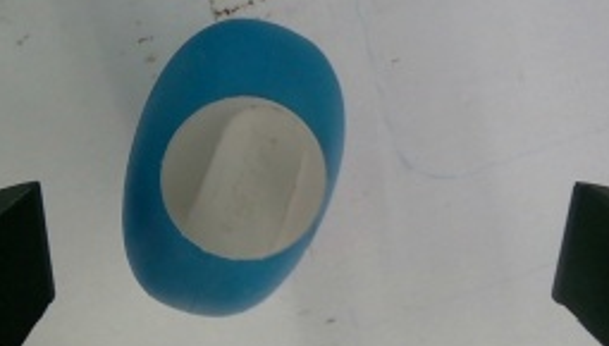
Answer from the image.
Is pixel (411, 318) at less than 150 millimetres from the camera?
1: No
2: Yes
Answer:
1
Is pixel (134, 58) at less than 700 millimetres from the camera?
1: Yes
2: No
Answer:
1
Is pixel (423, 275) at less than 100 millimetres from the camera?
1: Yes
2: No
Answer:
2
Is pixel (180, 289) at less than 200 millimetres from the camera?
1: Yes
2: No
Answer:
1
Is pixel (483, 118) at less than 210 millimetres from the camera?
1: Yes
2: No
Answer:
2
Is pixel (146, 15) at less than 120 millimetres from the camera?
1: No
2: Yes
Answer:
1
